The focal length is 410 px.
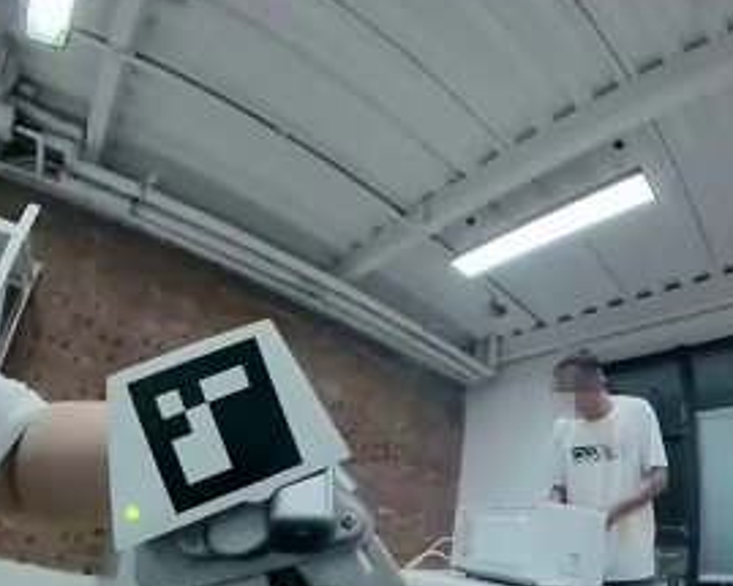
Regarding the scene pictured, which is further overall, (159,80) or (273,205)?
(273,205)

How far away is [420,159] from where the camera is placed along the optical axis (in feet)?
8.44

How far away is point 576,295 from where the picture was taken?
3454 millimetres

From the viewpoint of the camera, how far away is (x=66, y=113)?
2.21 meters

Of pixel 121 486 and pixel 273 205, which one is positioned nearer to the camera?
pixel 121 486

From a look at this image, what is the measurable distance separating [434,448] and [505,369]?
1114 millimetres

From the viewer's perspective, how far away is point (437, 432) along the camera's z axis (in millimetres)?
3916

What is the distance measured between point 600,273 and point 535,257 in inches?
22.68

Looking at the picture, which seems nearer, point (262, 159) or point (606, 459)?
point (606, 459)

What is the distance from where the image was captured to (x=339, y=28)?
6.349ft

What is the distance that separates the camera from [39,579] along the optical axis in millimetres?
1557

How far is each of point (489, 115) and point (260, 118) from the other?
1270 millimetres

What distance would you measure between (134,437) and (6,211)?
3100mm

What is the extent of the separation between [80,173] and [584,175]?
3069 mm

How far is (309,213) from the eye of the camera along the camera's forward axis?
9.948ft

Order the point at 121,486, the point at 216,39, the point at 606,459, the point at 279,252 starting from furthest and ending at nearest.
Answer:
the point at 279,252
the point at 216,39
the point at 606,459
the point at 121,486

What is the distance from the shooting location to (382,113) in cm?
232.8

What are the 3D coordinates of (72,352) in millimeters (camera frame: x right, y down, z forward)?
(-1836, 293, 2196)

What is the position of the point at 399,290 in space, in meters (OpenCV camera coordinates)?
(0.291, -0.029, 3.735)

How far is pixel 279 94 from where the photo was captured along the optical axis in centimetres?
225.8

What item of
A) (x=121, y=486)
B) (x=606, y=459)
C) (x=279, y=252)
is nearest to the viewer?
(x=121, y=486)

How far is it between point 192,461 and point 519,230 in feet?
8.50

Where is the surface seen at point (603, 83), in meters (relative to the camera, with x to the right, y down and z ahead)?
(1.189, -1.101, 1.974)
